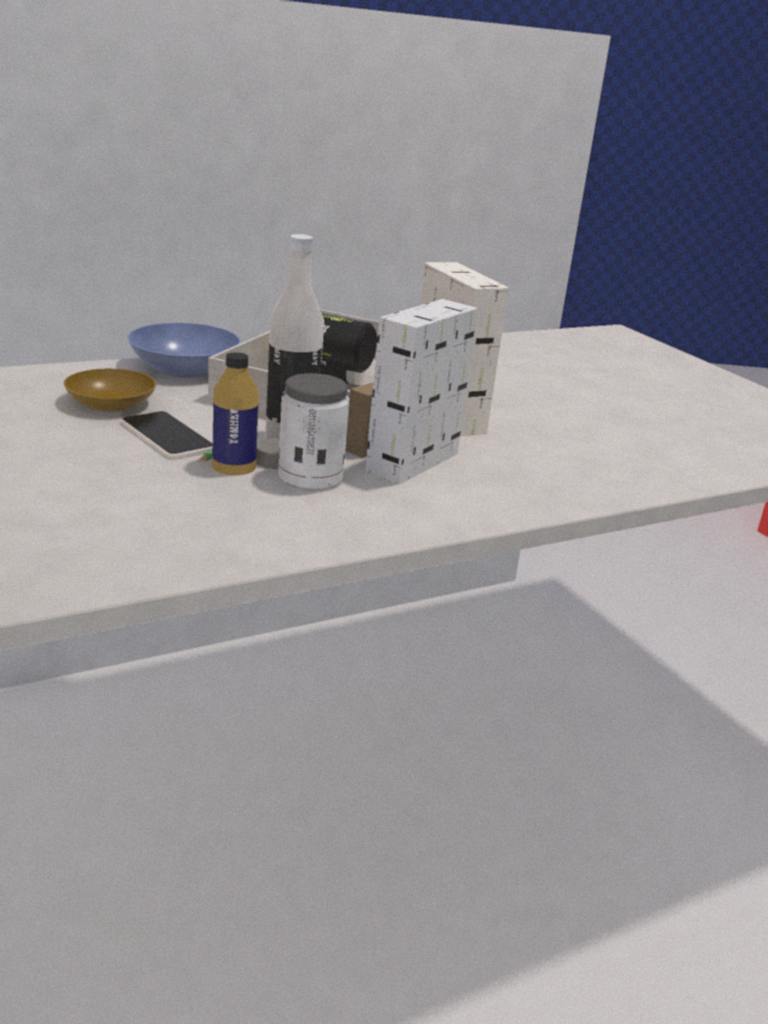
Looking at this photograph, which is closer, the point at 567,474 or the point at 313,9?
the point at 567,474

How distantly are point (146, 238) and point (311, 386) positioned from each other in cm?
78.9

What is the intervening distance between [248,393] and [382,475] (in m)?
0.221

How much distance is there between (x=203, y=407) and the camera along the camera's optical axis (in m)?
1.582

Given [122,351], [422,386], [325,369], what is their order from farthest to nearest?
1. [122,351]
2. [325,369]
3. [422,386]

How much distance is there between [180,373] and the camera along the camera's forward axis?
5.488 ft

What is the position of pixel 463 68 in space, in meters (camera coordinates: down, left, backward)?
(-0.920, -0.165, -2.072)

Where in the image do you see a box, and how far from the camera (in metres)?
[419, 388], 1.348 metres

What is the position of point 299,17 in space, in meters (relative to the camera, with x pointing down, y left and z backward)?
(-0.925, 0.158, -1.868)

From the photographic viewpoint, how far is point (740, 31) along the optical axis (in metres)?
4.316

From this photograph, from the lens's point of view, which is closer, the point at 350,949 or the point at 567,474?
the point at 567,474

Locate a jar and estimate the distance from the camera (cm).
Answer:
(313,431), 130.1 cm

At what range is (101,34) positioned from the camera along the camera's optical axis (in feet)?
5.645

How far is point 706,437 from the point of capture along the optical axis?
5.491ft

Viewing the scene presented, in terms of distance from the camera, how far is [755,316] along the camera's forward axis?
15.995ft

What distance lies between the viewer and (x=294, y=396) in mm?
1294

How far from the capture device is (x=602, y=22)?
429.5 centimetres

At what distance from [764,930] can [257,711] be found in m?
1.085

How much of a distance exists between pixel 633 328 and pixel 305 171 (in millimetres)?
3212
